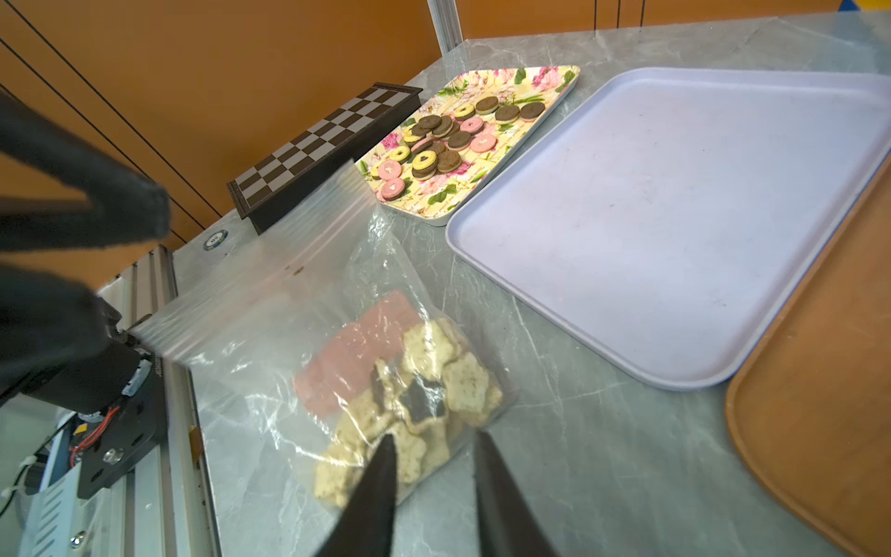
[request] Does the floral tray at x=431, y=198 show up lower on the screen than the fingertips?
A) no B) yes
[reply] A
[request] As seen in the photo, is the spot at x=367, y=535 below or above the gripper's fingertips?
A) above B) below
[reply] B
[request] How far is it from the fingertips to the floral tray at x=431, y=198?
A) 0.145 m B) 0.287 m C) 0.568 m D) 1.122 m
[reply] B
